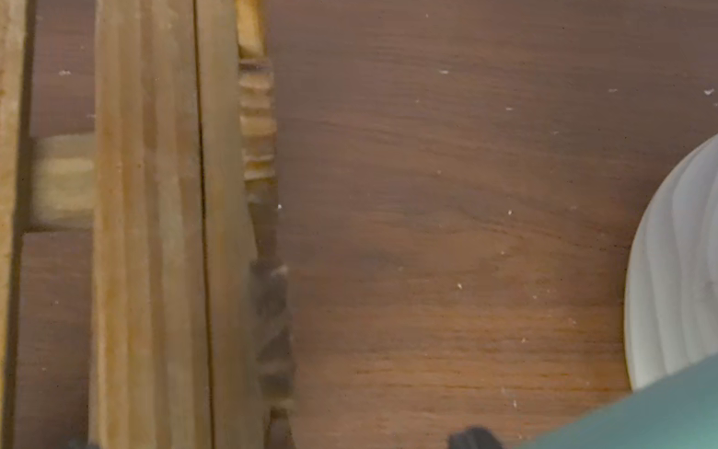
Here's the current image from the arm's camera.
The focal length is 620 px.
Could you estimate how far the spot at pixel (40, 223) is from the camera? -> That's 0.133 meters.
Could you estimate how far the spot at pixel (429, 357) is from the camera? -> That's 0.291 meters.
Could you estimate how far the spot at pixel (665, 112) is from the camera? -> That's 0.330 meters.
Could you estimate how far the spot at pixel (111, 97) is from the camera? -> That's 0.134 meters.
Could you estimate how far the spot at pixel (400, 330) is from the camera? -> That's 0.291 meters.
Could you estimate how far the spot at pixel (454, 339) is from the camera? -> That's 0.294 meters.
